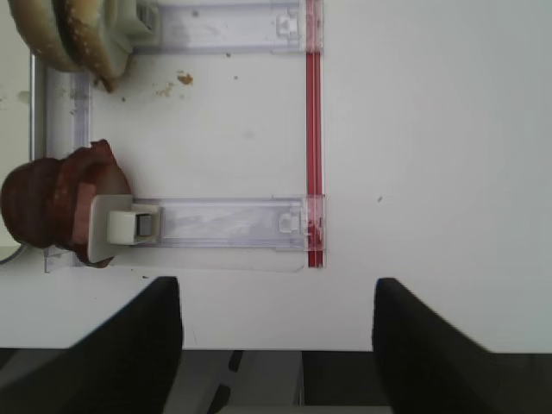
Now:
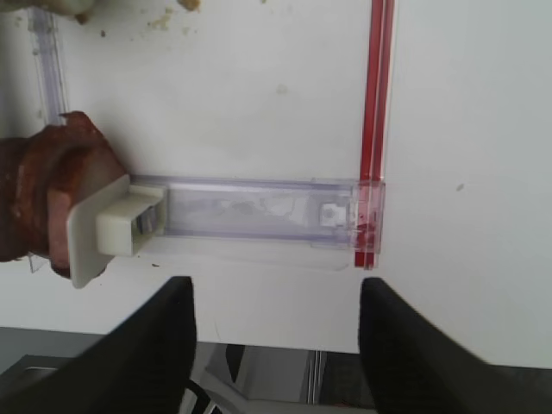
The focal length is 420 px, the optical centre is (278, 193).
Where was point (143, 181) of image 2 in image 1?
[144, 201]
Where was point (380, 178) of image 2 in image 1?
[322, 193]
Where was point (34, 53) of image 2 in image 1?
[72, 112]
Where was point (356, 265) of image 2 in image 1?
[309, 266]
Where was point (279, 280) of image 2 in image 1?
[248, 284]
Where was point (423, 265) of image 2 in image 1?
[360, 262]
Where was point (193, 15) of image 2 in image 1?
[188, 87]
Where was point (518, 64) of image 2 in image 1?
[405, 111]
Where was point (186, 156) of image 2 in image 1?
[177, 183]
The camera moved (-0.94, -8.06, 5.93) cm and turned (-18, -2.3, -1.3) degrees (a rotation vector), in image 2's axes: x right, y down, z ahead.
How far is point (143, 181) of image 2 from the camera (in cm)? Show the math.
In image 1: (144, 201)
Lens distortion: small
Without the rotation = (144, 201) rotated by (18, 2.3, 1.3) degrees = (158, 63)
Shift in y = 63 - 181 = -118 px
Pixels from centre = 63 - 193 = -130 px
Depth = (focal length * move down - pixels from centre * move ahead) / shift = (420 * (-8.06) - (-130) * 5.93) / (-118) = (-3385.2 - (-770.9)) / (-118) = -2614.3 / (-118) = 22.2 cm
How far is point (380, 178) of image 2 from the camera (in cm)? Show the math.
In image 1: (322, 193)
Lens distortion: small
Without the rotation = (322, 193) rotated by (18, 2.3, 1.3) degrees = (344, 57)
Shift in y = 57 - 178 = -121 px
Pixels from centre = 57 - 193 = -136 px
Depth = (focal length * move down - pixels from centre * move ahead) / shift = (420 * (-8.06) - (-136) * 5.93) / (-121) = (-3385.2 - (-806.48)) / (-121) = -2578.72 / (-121) = 21.3 cm
